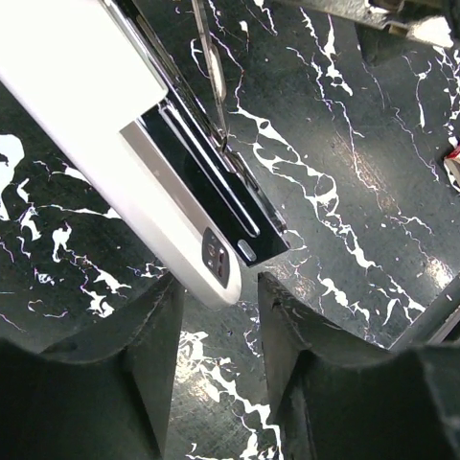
| end effector lateral offset to the stapler at (85, 64) | Left by 1 inch. |
| the stapler at (85, 64) distance from lens | 3 inches. |
